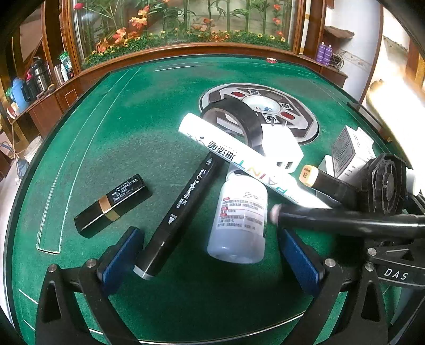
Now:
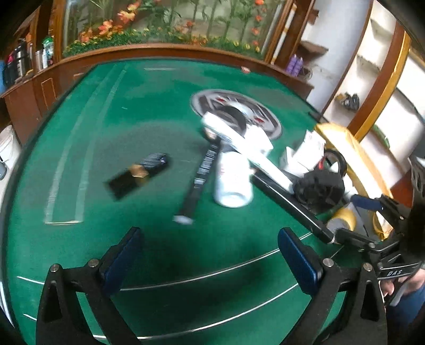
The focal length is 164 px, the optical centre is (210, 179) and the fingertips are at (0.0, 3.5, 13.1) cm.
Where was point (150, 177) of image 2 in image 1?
[122, 209]
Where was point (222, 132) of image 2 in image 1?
[216, 144]
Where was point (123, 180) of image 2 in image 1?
[88, 215]
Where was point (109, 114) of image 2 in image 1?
[104, 128]
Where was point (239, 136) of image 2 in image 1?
[246, 148]
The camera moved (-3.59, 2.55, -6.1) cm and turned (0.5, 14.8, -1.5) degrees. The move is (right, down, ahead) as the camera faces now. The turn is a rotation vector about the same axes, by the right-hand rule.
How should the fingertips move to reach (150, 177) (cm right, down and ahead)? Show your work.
Same point in image 1: (122, 209)
Lens distortion: large, but it has little effect on this depth
With the camera's turn undone = (122, 209) rotated by (-0.5, -14.8, 1.5) degrees = (56, 213)
Shift in x = 56 − 150 = -94 px
Pixels from centre = 56 − 210 = -154 px
Depth = (focal length × move right − pixels from centre × move ahead) ÷ shift = (164 × (-3.59) − (-154) × (-6.1)) ÷ (-94) = (-588.76 − 939.4) ÷ (-94) = -1528.16 ÷ (-94) = 16.3 cm
Right of the camera ≈ -6.3 cm
Down from the camera ≈ -0.3 cm
From the fingertips = (right, down, depth) − fingertips = (-6.3, -0.3, 16.3) − (0.0, 3.5, 13.1) = (-6.3, -3.8, 3.2) cm
Would the fingertips close on that exact spot? no
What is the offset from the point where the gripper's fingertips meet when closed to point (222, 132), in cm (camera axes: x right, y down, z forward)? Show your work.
Same point in image 1: (216, 144)
Lens distortion: small
With the camera's turn undone = (216, 144) rotated by (-0.5, -14.8, 1.5) degrees = (174, 144)
Shift in x = 174 − 222 = -48 px
Pixels from centre = 174 − 210 = -36 px
Depth = (focal length × move right − pixels from centre × move ahead) ÷ shift = (164 × (-3.59) − (-36) × (-6.1)) ÷ (-48) = (-588.76 − 219.6) ÷ (-48) = -808.36 ÷ (-48) = 16.8 cm
Right of the camera ≈ 1.2 cm
Down from the camera ≈ -5.1 cm
From the fingertips = (right, down, depth) − fingertips = (1.2, -5.1, 16.8) − (0.0, 3.5, 13.1) = (1.2, -8.6, 3.7) cm
Would the fingertips close on that exact spot? no
